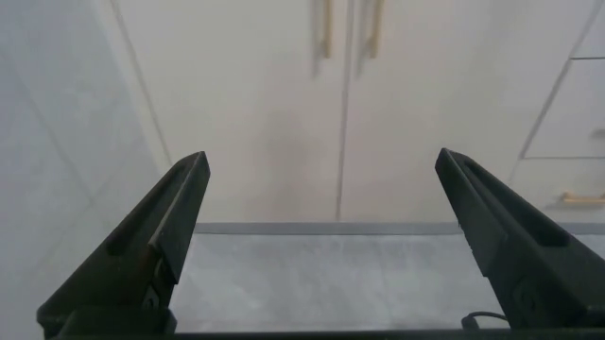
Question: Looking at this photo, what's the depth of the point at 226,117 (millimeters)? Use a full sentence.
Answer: The point at 226,117 lies at roughly 643 mm from the camera.

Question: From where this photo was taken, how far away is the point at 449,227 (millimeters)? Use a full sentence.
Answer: The camera is separated from the point at 449,227 by 907 mm.

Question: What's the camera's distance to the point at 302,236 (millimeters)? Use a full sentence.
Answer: The distance from the camera to the point at 302,236 is 935 mm.

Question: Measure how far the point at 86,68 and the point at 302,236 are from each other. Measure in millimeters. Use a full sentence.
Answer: As the crow flies, the point at 86,68 to the point at 302,236 is 667 mm.

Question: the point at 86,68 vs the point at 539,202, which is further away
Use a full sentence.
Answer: When the point at 86,68 and the point at 539,202 are compared by camera distance, the farther is the point at 539,202.

